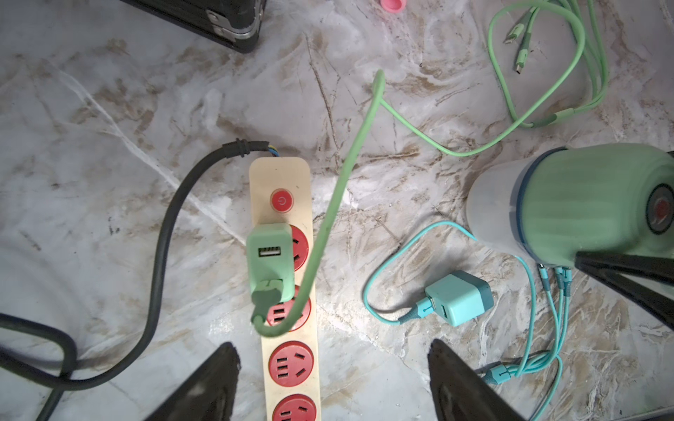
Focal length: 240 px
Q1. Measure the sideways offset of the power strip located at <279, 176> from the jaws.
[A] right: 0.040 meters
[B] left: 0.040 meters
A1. [B] left: 0.040 meters

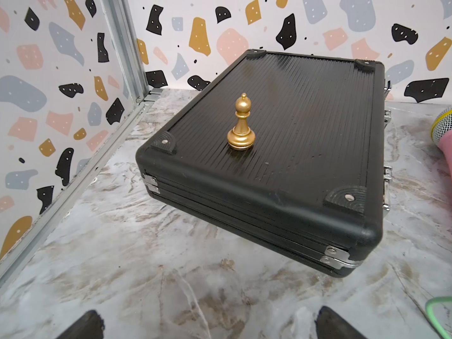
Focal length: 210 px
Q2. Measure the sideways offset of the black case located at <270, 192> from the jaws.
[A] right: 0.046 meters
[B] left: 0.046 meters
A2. [A] right: 0.046 meters

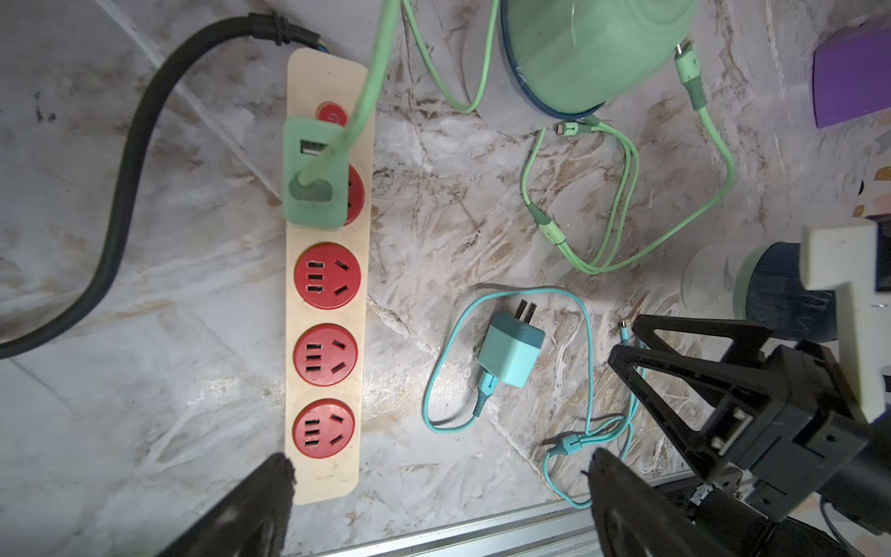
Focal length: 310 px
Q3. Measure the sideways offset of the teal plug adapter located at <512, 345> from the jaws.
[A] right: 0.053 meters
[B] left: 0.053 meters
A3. [A] right: 0.053 meters

